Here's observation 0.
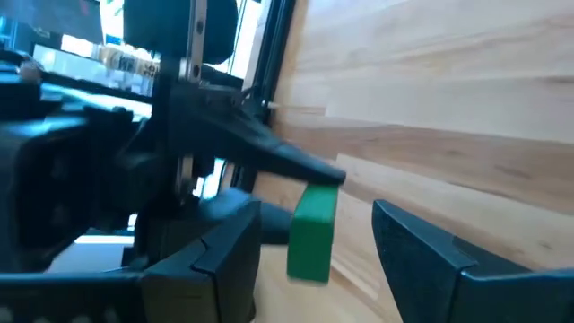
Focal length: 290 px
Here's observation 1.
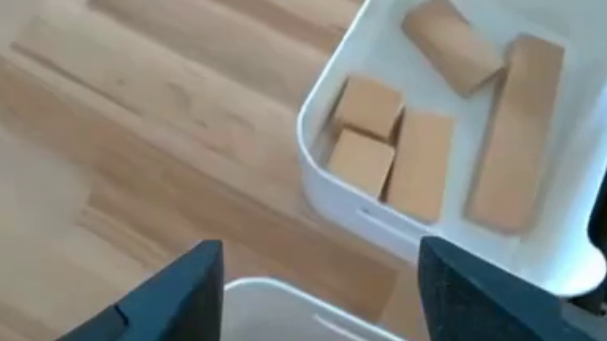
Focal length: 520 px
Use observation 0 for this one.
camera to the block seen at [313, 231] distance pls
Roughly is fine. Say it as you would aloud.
ten centimetres

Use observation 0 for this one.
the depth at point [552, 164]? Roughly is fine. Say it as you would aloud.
nineteen centimetres

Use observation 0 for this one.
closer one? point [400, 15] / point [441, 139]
point [441, 139]

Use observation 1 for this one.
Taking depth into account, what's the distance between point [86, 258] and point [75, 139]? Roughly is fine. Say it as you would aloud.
seven centimetres

